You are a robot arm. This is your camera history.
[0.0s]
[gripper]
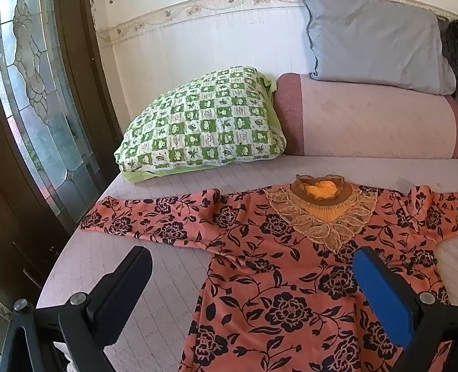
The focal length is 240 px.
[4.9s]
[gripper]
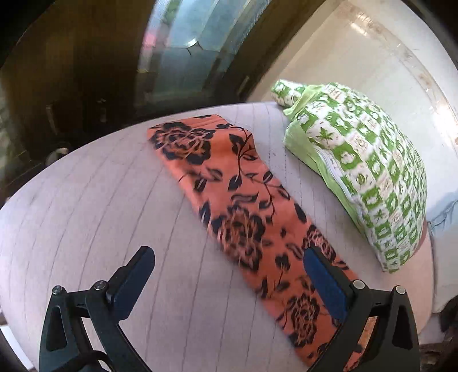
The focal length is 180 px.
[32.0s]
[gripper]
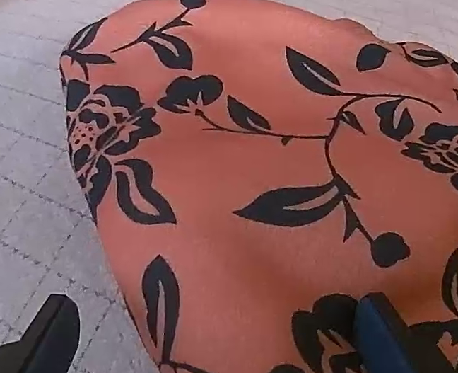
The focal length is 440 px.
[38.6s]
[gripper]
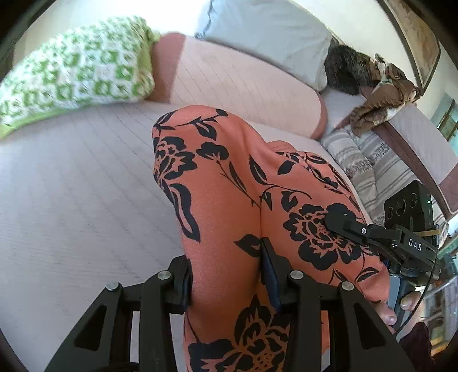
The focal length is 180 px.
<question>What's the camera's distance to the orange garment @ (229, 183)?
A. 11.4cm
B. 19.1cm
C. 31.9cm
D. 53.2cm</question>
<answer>A.</answer>
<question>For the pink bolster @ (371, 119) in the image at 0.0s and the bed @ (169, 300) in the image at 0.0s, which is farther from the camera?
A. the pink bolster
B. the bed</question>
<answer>A.</answer>
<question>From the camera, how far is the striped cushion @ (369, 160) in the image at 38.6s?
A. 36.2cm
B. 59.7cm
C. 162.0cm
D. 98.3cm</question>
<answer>B.</answer>
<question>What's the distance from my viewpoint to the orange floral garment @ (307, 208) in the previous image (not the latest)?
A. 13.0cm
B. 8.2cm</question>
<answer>A.</answer>
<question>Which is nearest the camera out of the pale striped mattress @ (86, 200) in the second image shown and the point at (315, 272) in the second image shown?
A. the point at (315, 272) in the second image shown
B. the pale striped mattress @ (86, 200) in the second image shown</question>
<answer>A.</answer>
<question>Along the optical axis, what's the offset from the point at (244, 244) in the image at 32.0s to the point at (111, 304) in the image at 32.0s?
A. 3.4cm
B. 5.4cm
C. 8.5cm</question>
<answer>B.</answer>
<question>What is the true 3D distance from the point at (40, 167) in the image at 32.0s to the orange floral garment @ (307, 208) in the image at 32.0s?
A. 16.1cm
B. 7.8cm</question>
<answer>A.</answer>
